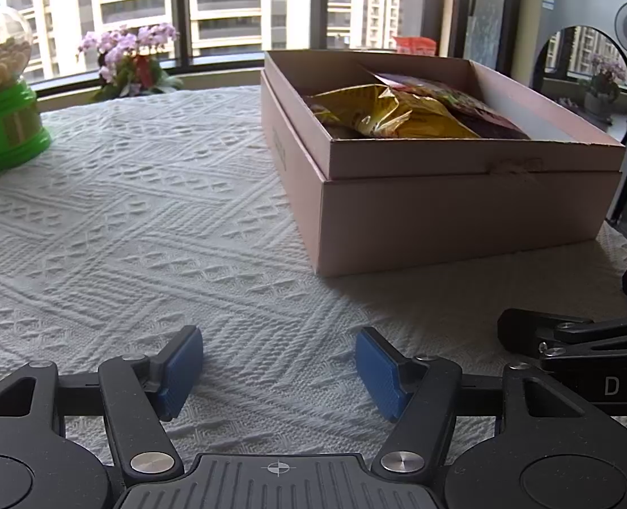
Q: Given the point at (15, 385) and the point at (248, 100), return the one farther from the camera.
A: the point at (248, 100)
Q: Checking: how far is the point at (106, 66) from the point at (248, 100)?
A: about 143.9 cm
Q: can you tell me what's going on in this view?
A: a gripper with two dark fingers is reaching over a table covered with a pale cloth. an open pink box with shiny wrapped packets sits ahead of it, with pinkish-purple flowers and something with a bright green base off to the left. big windows behind show tall buildings outside.
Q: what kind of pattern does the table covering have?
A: it has a raised, woven-looking texture with diagonal lines and rows of little triangle shapes.
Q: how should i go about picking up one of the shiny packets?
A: pinch it gently by a loose edge and lift it straight up so the wrapper doesn't tear or snag.
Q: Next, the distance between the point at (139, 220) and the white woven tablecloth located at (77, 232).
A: about 3.8 cm
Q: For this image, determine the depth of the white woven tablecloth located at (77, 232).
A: about 21.9 cm
